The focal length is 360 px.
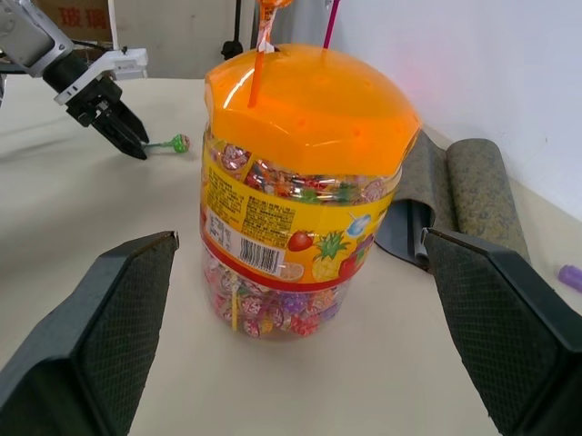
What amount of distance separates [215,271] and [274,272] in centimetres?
6.3

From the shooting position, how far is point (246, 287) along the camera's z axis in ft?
0.86

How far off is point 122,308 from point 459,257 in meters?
0.07

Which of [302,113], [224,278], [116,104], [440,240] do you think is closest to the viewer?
[440,240]

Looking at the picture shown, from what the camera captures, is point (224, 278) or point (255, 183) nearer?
point (255, 183)

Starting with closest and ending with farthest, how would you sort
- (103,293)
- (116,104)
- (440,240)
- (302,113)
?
1. (103,293)
2. (440,240)
3. (302,113)
4. (116,104)

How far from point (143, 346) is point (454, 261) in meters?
0.07

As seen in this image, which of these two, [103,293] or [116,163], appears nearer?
[103,293]

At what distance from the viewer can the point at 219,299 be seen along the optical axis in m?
0.30

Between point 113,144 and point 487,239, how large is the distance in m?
0.49

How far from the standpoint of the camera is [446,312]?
0.09 m

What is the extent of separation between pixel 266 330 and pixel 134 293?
0.24 m

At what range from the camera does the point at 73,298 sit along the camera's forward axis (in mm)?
63

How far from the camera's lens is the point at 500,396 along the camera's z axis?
6.8 cm

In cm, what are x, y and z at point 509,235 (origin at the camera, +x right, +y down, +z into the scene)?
(25.6, 2.2, 40.3)

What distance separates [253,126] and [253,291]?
0.12 m

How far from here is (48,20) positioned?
0.37 meters

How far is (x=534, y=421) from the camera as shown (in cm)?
6.2

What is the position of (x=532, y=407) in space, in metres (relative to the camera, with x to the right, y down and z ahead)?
(0.043, 0.033, 0.061)

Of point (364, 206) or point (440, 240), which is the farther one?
point (364, 206)

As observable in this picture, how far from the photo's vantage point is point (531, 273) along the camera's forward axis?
2.71 inches

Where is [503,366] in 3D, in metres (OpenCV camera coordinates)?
(0.042, 0.029, 0.067)

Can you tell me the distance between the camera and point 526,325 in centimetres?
6.2
